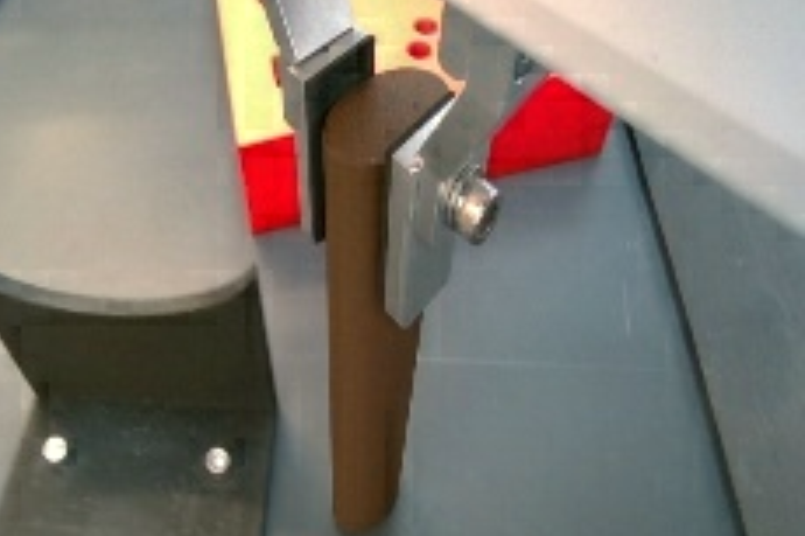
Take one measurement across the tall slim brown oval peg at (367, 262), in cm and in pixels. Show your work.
True size ≈ 14.7 cm
Endpoints: (338, 522), (389, 73)
Apparent size = √((389 - 338)² + (522 - 73)²) = 452 px
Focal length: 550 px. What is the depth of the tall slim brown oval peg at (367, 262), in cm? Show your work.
Distance from the camera = focal length · true size / apparent size = 550 · 14.7 / 452 = 17.9 cm
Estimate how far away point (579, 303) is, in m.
0.30
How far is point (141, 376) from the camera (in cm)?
24.9
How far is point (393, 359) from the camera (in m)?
0.18
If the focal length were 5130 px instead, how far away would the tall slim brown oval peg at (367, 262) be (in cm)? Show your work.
Distance from the camera = focal length · true size / apparent size = 5130 · 14.7 / 452 = 166.8 cm
